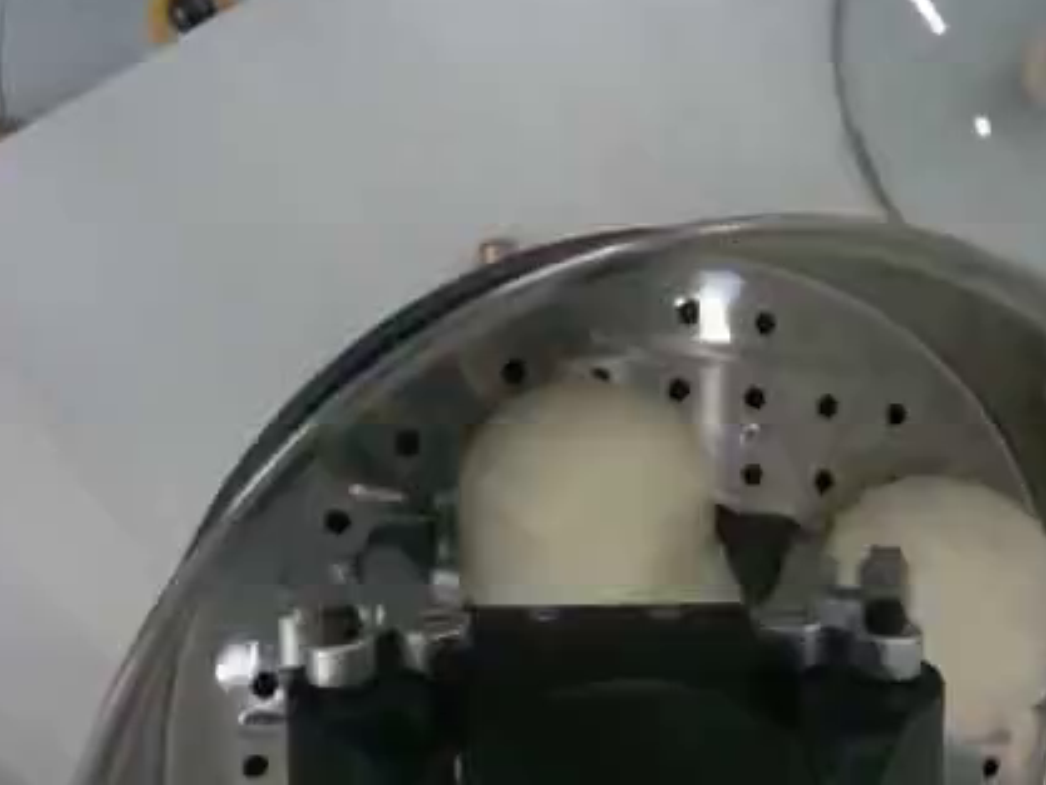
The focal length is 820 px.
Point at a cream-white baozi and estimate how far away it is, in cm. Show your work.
Position in the image: (585, 490)
Opposite edges: (461, 494), (710, 486)
Apparent size = sqrt((710 - 461)**2 + (494 - 486)**2) = 249 px
Real size ~ 6.2 cm
Depth = focal length * real size / apparent size = 820 * 6.2 / 249 = 20.4 cm
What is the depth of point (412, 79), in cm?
36.4
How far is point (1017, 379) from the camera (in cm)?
23.7
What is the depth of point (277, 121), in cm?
35.3
